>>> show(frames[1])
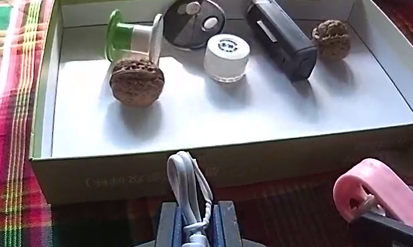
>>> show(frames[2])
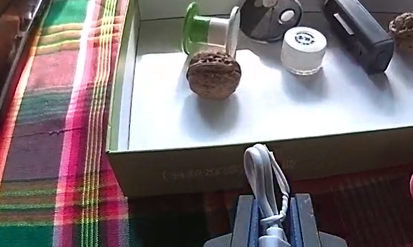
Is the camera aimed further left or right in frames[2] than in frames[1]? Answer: left
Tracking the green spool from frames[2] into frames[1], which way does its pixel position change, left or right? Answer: left
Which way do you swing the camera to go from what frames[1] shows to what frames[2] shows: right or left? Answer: left
